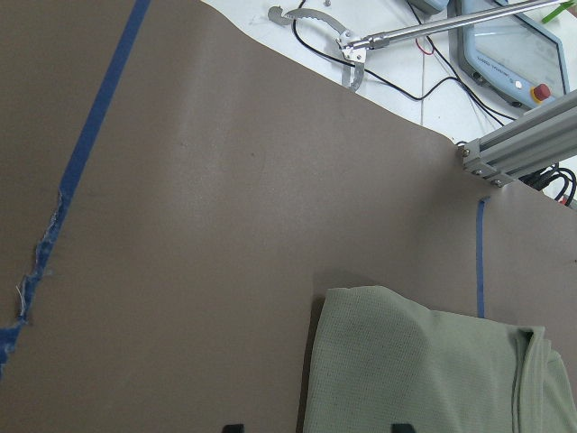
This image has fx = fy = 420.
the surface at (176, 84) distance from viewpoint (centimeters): 34
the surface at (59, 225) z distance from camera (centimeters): 27
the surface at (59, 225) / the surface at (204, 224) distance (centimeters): 10
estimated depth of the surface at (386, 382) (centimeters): 36
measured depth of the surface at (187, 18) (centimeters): 36
